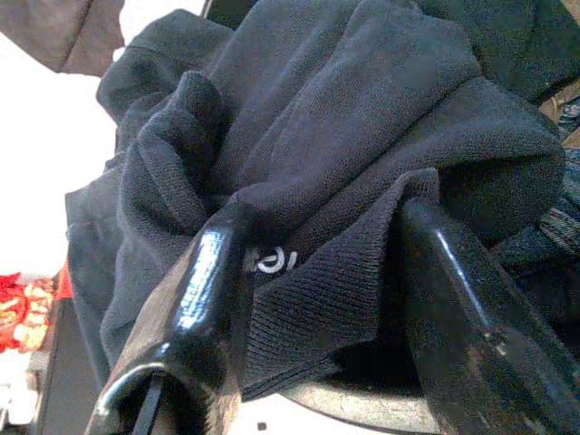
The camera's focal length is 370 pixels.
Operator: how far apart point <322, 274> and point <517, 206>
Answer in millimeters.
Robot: My estimate is 62 millimeters.
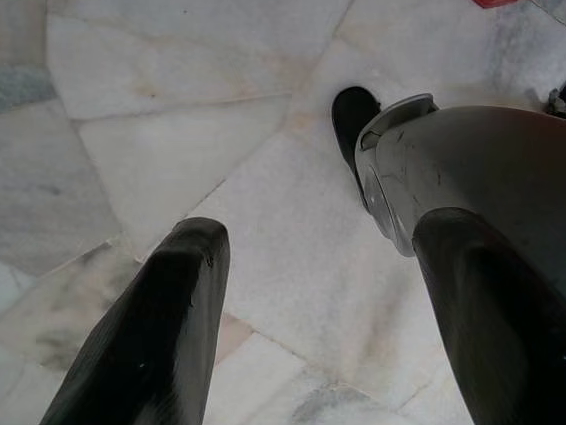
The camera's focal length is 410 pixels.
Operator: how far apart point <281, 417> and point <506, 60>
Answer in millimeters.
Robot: My estimate is 695 millimeters.
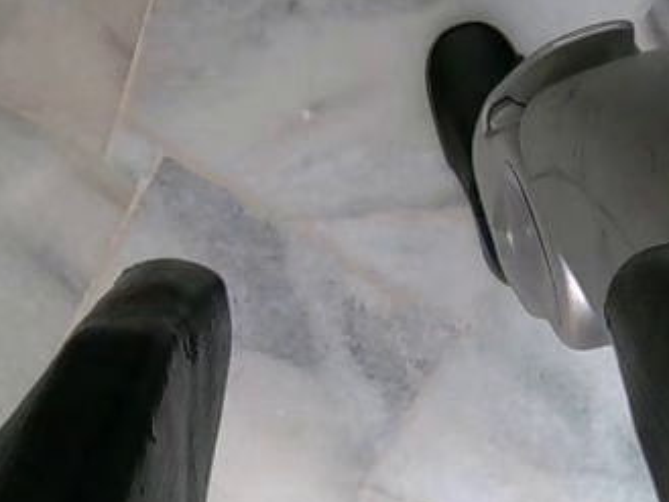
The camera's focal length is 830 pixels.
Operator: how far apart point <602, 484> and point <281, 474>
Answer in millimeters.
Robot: My estimate is 256 millimeters.
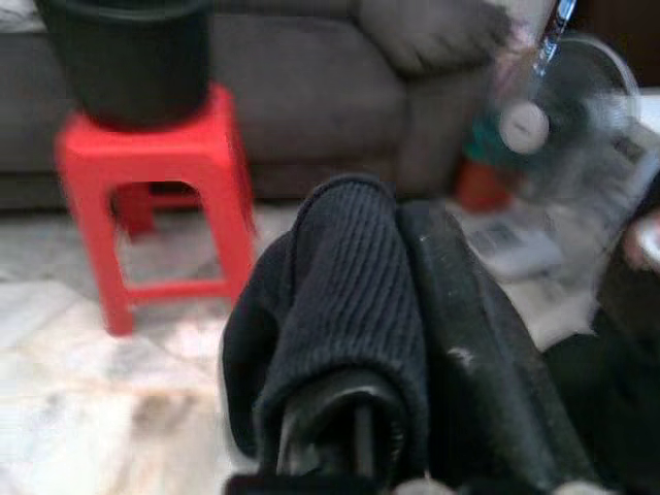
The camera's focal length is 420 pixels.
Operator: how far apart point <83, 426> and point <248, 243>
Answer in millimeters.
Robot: My estimate is 463 millimeters.
